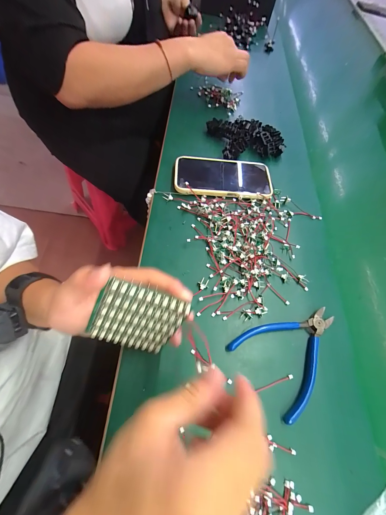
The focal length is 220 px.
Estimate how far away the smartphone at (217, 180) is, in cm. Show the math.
Opposite edges: (173, 175), (271, 181)
Real size across the view ~ 16.9 cm
Size in the image = sqrt((271 - 173)**2 + (181 - 175)**2) = 98 px
Depth = focal length * real size / size in the image = 220 * 16.9 / 98 = 37.9 cm
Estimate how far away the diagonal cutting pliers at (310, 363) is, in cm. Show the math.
Opposite edges: (324, 307), (286, 424)
Real size across the view ~ 15.5 cm
Size in the image = sqrt((324 - 286)**2 + (424 - 307)**2) = 123 px
Depth = focal length * real size / size in the image = 220 * 15.5 / 123 = 27.7 cm
